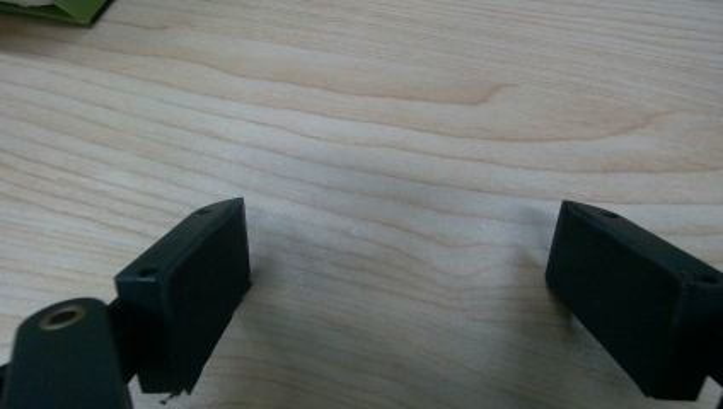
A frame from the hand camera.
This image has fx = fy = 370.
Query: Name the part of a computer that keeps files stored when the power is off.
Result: The storage drive, such as an SSD.
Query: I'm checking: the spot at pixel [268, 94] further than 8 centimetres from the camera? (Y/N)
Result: Y
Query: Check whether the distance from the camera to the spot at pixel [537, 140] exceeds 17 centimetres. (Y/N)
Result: N
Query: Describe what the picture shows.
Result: A gripper's two dark jaws are open above a pale wood-grain surface, with part of a green item at the top left corner.
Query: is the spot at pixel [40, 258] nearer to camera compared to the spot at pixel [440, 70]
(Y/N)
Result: Y
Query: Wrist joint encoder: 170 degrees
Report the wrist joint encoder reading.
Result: The wrist joint encoder reads 170 degrees.
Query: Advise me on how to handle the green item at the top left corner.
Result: Move the camera to see all of it first, then grip it gently by an edge.
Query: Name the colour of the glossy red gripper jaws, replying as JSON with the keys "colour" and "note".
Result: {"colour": "black", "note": "The gripper jaws are black, not red."}
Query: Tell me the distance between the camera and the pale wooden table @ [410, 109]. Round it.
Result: approximately 13 centimetres
